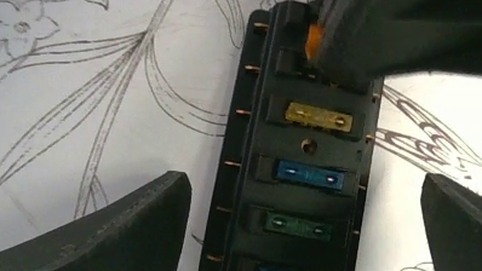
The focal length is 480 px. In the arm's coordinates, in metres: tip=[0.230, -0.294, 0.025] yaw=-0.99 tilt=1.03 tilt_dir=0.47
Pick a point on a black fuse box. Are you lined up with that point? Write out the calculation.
Black fuse box: at (292, 177)
Going straight down, the gripper lands at: (288, 182)
Error right in the image ~ 0.000 m
Error up in the image ~ 0.001 m
Image right, in the arm's axes = (cos(yaw), sin(yaw)) = (cos(-0.99), sin(-0.99)) = (0.549, -0.836)
Image up, in the arm's axes = (-sin(yaw), cos(yaw)) = (0.836, 0.549)
Move = error right * image right + error up * image up = 0.000 * (0.549, -0.836) + 0.001 * (0.836, 0.549) = (0.001, 0.001) m
Target = tip + move = (0.230, -0.294) + (0.001, 0.001) = (0.231, -0.293) m
Distance to move = sqrt(0.001**2 + 0.001**2) = 0.001 m
Lined up (within 0.02 m)? 0.001 < 0.02, so yes
